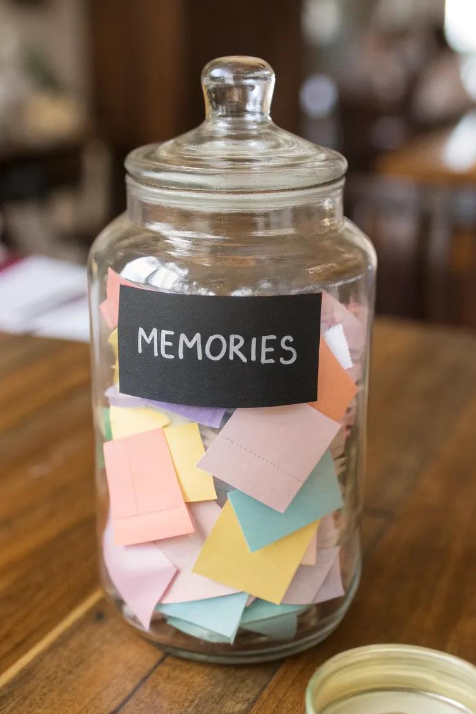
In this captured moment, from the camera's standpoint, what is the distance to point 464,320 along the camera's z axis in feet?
7.53

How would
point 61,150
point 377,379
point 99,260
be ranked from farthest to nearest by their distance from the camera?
point 61,150, point 377,379, point 99,260

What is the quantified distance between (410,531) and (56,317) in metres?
0.70

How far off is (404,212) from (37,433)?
1831mm

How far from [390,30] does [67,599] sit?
19.8 ft

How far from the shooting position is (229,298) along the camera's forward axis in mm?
485

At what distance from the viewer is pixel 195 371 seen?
486mm

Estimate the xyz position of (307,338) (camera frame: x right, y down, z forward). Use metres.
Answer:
(0.04, -0.01, 0.49)

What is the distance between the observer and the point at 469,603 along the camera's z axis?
0.61 meters

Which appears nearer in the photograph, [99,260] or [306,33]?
[99,260]

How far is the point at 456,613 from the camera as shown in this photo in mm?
596

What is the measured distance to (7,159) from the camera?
9.84 feet

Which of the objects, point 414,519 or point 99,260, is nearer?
point 99,260

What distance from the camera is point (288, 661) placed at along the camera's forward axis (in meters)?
0.54

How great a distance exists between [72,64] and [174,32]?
439 millimetres

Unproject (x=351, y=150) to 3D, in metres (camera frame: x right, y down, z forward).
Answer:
(0.62, -1.13, 4.98)

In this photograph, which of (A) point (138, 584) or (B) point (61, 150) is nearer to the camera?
(A) point (138, 584)

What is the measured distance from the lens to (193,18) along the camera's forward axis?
3519 mm

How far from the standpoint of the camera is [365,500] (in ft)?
2.52

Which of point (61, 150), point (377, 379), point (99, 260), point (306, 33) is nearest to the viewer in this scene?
point (99, 260)

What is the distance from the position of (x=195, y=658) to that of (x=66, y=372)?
569 millimetres

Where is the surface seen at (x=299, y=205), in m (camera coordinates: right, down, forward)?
(0.03, -0.09, 0.51)

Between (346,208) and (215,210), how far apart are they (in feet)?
7.57
